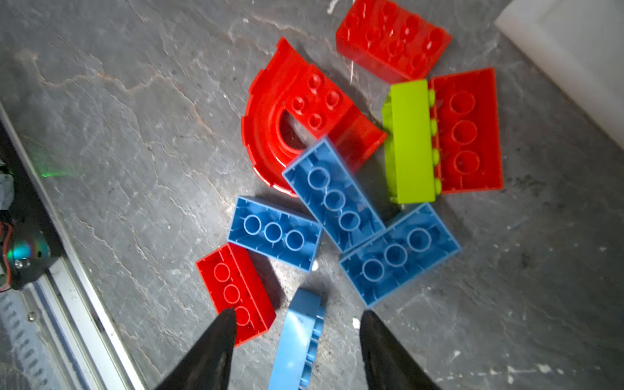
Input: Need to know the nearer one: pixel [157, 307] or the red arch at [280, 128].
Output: the red arch at [280, 128]
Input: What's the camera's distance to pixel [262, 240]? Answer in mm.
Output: around 162 mm
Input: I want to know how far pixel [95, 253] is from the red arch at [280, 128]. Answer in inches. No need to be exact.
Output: around 9 in
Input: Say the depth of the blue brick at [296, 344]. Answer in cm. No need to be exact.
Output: around 14 cm
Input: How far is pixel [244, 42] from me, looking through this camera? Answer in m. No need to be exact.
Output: around 0.18 m
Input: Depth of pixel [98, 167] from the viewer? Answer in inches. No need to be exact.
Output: around 8 in
